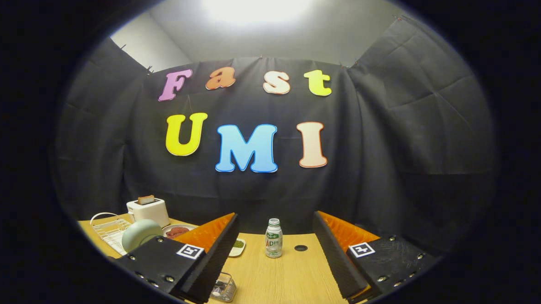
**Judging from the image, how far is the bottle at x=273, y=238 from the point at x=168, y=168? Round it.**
~77 cm

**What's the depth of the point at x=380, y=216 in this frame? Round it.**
~55 cm

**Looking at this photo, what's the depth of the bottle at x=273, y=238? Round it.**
~42 cm

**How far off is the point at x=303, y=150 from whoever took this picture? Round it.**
~82 cm

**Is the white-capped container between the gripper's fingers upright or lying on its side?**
It is standing upright.

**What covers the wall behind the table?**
A dark cloth hangs behind the table, with large colourful letters on it.

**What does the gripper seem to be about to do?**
Pick up the bottle

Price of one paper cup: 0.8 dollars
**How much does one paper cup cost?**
0.8 dollars

